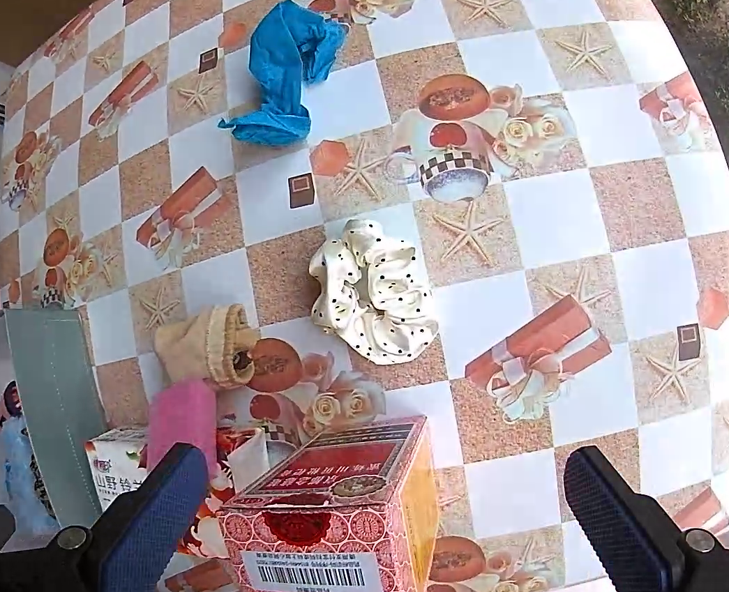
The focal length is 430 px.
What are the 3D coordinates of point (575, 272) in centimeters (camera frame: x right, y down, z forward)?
(14.5, -1.7, 27.2)

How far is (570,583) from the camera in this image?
0.254m

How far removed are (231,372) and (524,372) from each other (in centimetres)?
20.2

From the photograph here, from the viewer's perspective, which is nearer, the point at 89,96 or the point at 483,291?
the point at 483,291

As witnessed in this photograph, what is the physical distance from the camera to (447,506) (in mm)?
286

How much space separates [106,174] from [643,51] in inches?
19.92

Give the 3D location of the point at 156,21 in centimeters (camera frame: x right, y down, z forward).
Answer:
(-23.2, -30.6, 36.5)

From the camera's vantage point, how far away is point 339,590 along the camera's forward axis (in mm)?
148

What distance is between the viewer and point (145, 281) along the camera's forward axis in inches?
13.83

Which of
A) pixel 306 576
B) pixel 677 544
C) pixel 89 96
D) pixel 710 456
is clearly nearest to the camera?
pixel 677 544

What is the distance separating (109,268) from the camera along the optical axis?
0.363 meters

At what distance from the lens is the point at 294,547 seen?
0.506 feet

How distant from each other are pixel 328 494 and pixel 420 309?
143 mm

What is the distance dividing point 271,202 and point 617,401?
297 millimetres

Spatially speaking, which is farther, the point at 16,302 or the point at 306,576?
the point at 16,302

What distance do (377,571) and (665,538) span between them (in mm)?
120

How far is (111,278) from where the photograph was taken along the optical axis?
0.362 metres

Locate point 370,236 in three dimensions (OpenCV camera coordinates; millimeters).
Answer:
(4, -36, 259)

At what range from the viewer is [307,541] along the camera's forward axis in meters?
0.153

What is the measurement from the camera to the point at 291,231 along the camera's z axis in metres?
0.320

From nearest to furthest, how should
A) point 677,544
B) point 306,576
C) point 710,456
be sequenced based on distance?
point 677,544 < point 306,576 < point 710,456

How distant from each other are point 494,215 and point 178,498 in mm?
261

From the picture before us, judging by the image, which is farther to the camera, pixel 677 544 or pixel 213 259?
pixel 213 259
